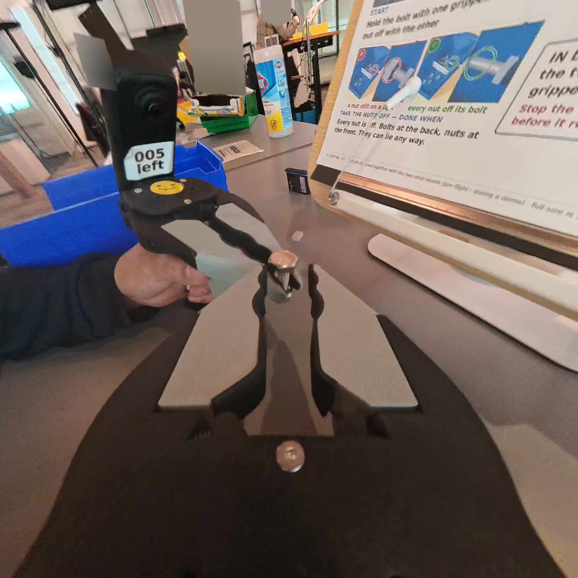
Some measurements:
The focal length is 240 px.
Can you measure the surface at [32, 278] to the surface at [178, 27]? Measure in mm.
6599 millimeters

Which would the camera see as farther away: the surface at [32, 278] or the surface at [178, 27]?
the surface at [178, 27]

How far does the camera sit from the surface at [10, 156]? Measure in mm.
4033 millimeters

